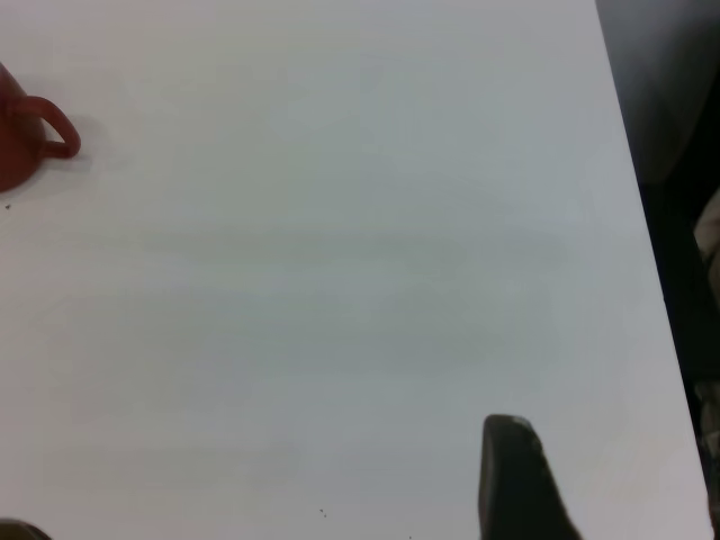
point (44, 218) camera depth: 55.9 cm
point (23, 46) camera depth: 65.4 cm
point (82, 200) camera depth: 56.7 cm
